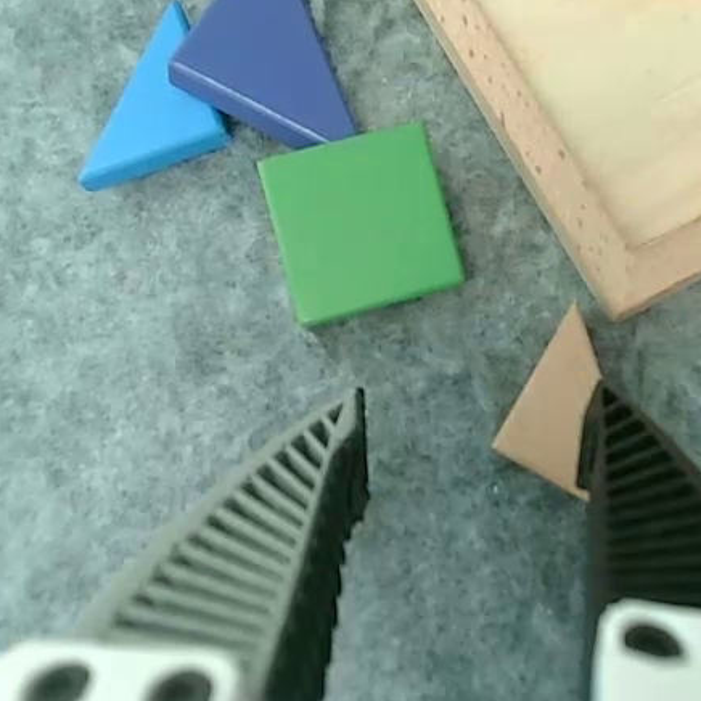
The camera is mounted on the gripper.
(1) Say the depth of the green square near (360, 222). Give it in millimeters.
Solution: 131 mm.
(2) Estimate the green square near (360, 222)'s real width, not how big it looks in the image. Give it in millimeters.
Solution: 30 mm.
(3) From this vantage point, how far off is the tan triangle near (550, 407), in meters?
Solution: 0.131 m.
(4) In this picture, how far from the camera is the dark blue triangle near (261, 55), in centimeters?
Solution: 14.5 cm.
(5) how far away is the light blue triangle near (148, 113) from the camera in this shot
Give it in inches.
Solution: 5.8 in.
